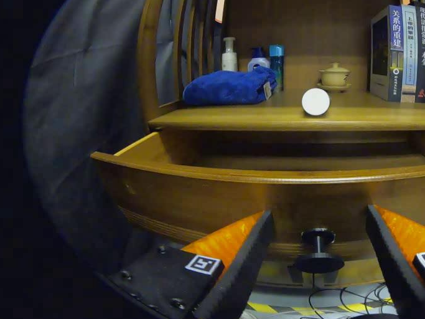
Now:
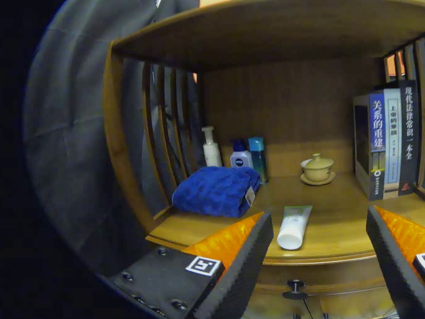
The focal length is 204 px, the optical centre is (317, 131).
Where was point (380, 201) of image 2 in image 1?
[398, 103]
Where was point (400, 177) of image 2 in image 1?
[417, 81]
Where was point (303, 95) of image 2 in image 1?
[324, 17]
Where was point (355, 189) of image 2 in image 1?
[371, 96]
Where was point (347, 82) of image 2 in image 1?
[366, 11]
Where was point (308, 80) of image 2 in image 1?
[331, 5]
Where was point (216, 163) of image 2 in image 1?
[232, 69]
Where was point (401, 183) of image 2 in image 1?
[417, 88]
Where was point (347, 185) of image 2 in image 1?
[363, 94]
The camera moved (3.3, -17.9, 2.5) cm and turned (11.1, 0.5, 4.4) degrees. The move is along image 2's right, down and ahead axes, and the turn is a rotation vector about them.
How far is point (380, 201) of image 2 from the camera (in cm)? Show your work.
In image 1: (398, 103)
Lens distortion: too large to triangulate
Estimated depth ≈ 41.0 cm
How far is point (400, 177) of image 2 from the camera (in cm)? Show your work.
In image 1: (417, 81)
Lens distortion: too large to triangulate
Estimated depth ≈ 40.9 cm
